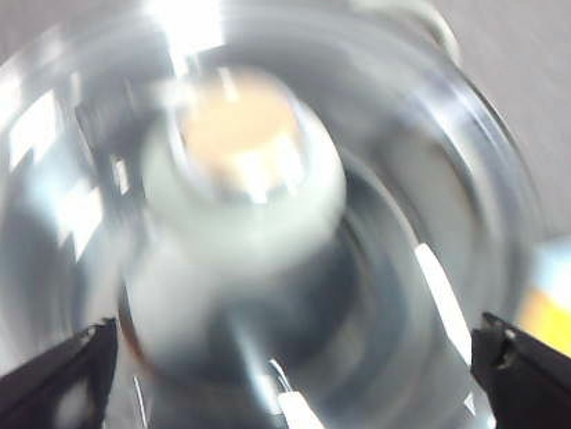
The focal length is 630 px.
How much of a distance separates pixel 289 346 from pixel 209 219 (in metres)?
0.142

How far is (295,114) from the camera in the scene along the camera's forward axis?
202 millimetres

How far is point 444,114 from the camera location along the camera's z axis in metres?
0.283

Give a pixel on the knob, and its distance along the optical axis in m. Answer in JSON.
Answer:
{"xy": [238, 173], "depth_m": 0.193}

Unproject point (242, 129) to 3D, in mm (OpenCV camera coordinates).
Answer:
(-14, -27, 200)

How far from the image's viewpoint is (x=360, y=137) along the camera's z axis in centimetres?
32.1

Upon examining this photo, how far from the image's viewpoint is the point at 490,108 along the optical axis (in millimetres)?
265

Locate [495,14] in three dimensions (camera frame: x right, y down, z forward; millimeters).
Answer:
(159, -151, 472)

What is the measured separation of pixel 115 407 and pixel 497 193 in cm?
19.0

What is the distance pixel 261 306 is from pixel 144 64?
139mm

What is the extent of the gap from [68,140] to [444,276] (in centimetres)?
18.5

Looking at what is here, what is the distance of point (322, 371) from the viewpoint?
321 mm

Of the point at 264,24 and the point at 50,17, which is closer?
the point at 264,24

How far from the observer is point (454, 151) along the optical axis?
283mm

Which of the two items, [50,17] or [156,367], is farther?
[50,17]

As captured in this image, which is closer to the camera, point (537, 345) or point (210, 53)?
point (537, 345)

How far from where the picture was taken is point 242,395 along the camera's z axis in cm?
31.5

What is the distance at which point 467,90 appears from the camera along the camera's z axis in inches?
10.67
